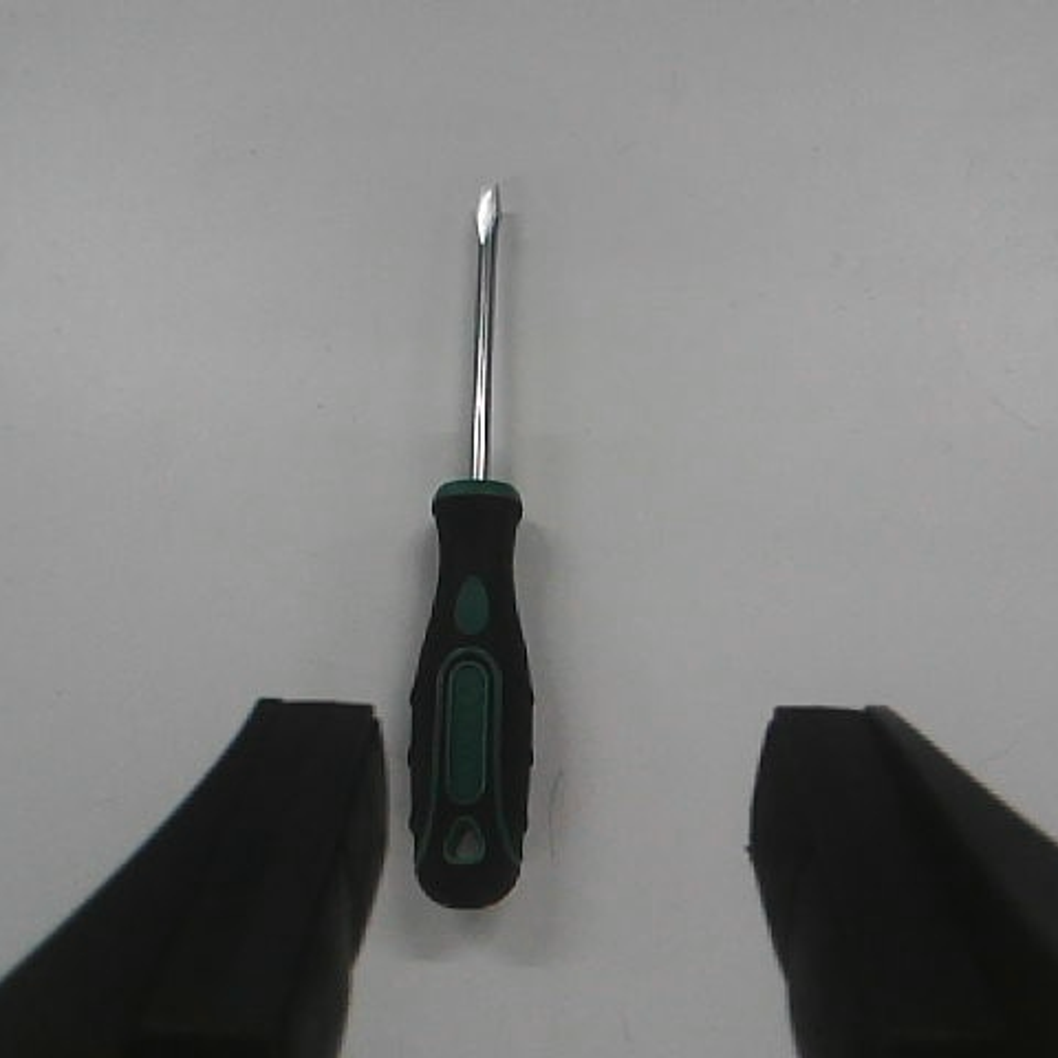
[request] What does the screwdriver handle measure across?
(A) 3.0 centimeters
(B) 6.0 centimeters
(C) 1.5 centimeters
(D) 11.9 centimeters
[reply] (A) 3.0 centimeters
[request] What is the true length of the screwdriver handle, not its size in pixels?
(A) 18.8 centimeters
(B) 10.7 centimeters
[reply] (B) 10.7 centimeters
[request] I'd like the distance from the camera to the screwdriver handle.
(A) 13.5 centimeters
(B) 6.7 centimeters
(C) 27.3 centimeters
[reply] (C) 27.3 centimeters
